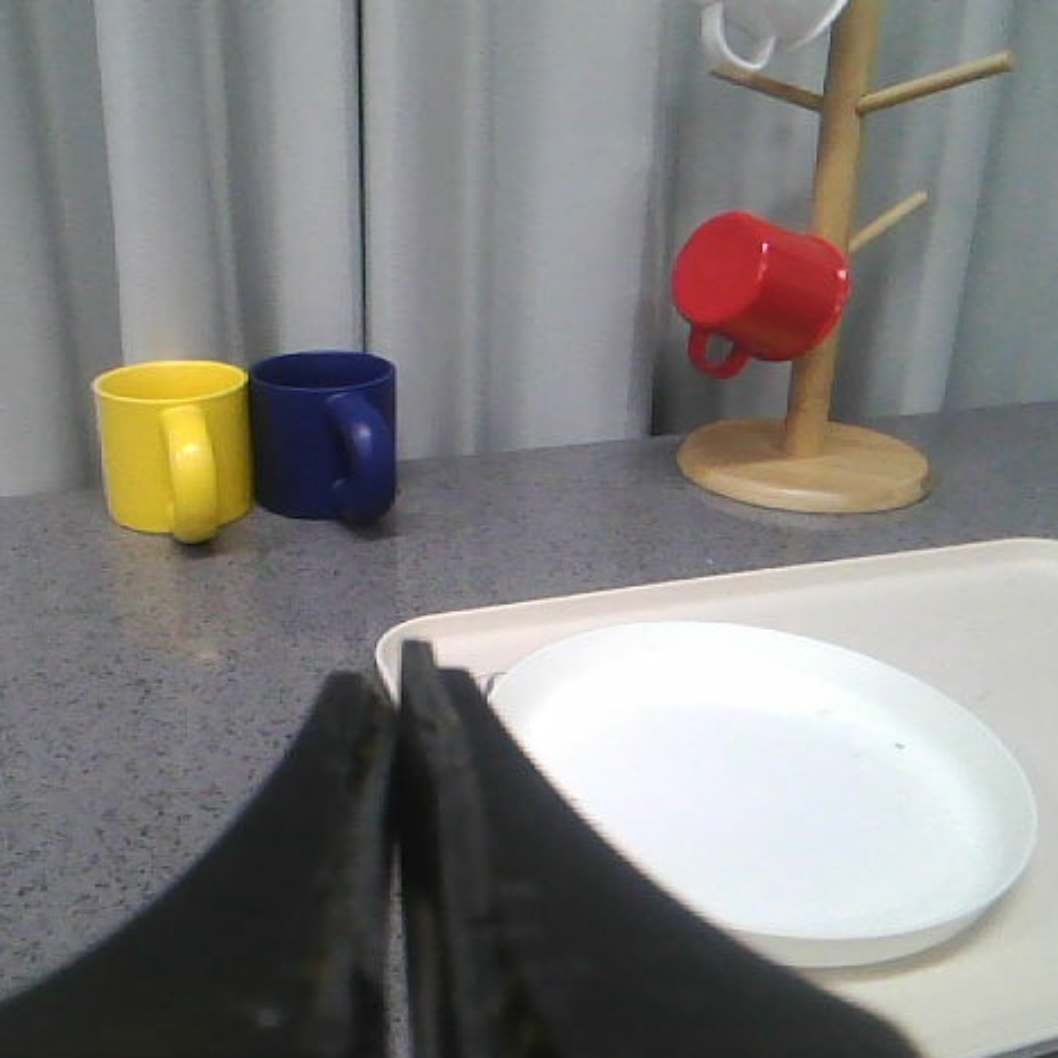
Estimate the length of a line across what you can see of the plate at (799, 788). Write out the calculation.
Actual span ≈ 18.1 cm
Edges: (562, 641), (986, 907)
Span in pixels = sqrt((986 - 562)^2 + (907 - 641)^2) = 501 px
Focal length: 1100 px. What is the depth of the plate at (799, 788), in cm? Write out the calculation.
Depth = focal length * actual span / span in pixels = 1100 * 18.1 / 501 = 39.7 cm
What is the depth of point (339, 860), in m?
0.080
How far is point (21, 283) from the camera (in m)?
0.661
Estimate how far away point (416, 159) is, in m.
0.676
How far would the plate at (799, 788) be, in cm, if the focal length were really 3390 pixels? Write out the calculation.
Depth = focal length * actual span / span in pixels = 3390 * 18.1 / 501 = 122.5 cm
